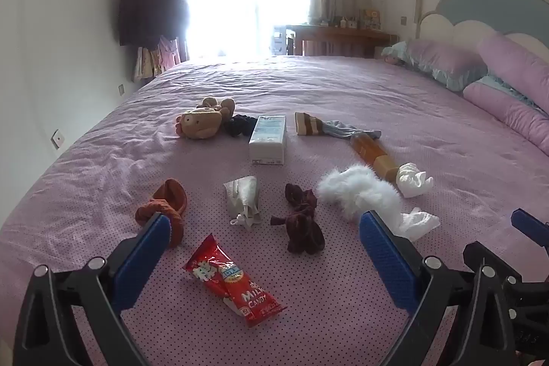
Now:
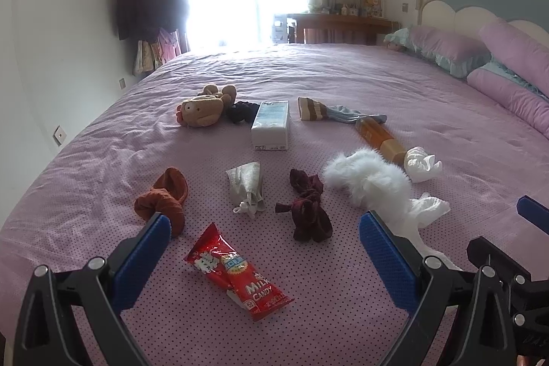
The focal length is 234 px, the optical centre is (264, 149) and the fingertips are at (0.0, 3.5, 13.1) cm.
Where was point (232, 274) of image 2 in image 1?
[229, 283]
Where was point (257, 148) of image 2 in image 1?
[254, 161]
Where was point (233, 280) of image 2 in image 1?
[229, 288]
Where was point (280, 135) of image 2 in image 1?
[277, 150]
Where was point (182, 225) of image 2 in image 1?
[181, 235]
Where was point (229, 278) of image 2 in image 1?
[226, 287]
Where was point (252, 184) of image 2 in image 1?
[249, 198]
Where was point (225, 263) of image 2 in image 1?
[222, 272]
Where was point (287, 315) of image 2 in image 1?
[280, 322]
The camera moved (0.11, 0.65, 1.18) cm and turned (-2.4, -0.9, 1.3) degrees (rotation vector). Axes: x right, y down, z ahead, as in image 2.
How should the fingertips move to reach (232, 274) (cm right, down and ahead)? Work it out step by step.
Match in image 1: (229, 283)
Lens distortion: too large to triangulate
Depth ≈ 16.8 cm
Right of the camera ≈ -2.6 cm
Down from the camera ≈ 10.1 cm
Offset = (right, down, depth) − fingertips = (-2.6, 10.1, 16.8) − (0.0, 3.5, 13.1) = (-2.6, 6.6, 3.7) cm
Between the fingers? no
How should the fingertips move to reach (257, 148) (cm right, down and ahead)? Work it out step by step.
Match in image 1: (254, 161)
Lens distortion: small
With the camera's turn undone = (254, 161) rotated by (2.4, 0.9, -1.3) degrees = (258, 151)
Parallax in y = 151 − 148 = 3 px, too small to triangulate
Depth ≈ 35.5 cm
Right of the camera = (x − centre x) × depth ÷ focal length = (257 − 264) × 35.5 ÷ 234 = -1.1 cm
Down from the camera = (y − centre y) × depth ÷ focal length = (148 − 149) × 35.5 ÷ 234 = -0.2 cm
Offset = (right, down, depth) − fingertips = (-1.1, -0.2, 35.5) − (0.0, 3.5, 13.1) = (-1.1, -3.7, 22.4) cm
Between the fingers? no
